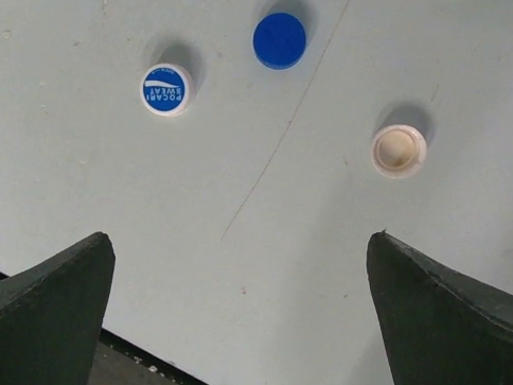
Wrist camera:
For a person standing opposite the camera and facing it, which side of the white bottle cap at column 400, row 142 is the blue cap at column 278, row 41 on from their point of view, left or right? right
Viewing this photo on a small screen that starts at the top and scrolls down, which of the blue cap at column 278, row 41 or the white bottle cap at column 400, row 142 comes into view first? the blue cap
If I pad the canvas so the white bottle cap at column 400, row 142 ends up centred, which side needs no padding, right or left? left
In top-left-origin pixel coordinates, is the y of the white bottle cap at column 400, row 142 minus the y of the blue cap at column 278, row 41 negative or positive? positive
